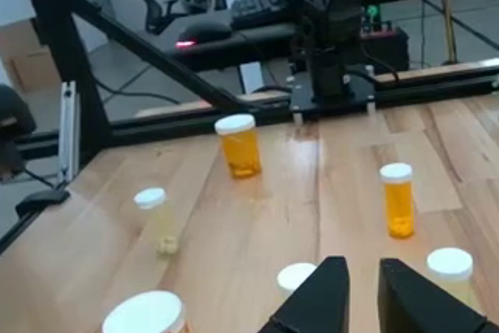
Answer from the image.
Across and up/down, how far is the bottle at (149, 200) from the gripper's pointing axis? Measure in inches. 6.4 in left and 4.2 in down
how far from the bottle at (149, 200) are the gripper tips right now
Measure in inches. 14.3 in
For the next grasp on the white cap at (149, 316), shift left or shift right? left
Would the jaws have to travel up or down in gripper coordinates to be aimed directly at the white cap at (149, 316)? down
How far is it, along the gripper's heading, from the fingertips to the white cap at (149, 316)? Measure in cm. 14.2 cm
